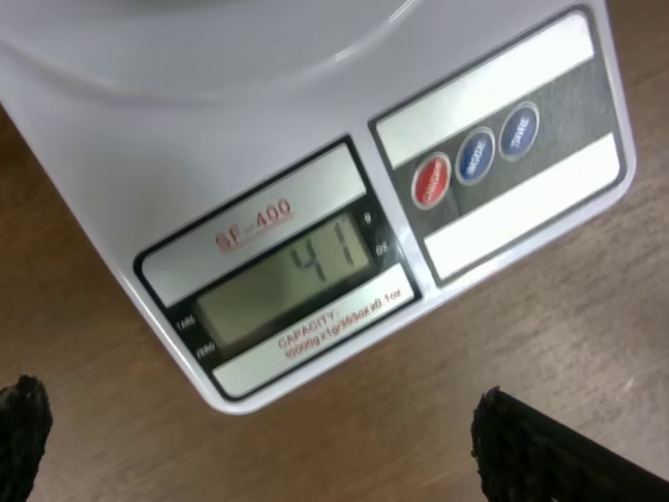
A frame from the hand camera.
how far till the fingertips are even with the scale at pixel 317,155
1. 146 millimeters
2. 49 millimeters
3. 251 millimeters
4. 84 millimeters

2

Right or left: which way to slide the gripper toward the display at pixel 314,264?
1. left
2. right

2

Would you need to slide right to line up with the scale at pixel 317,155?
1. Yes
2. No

1

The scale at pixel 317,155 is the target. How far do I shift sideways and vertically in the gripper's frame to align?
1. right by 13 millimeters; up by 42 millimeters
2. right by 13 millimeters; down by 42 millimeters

1

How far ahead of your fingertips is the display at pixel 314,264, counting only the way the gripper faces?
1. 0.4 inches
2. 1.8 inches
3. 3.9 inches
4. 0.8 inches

2

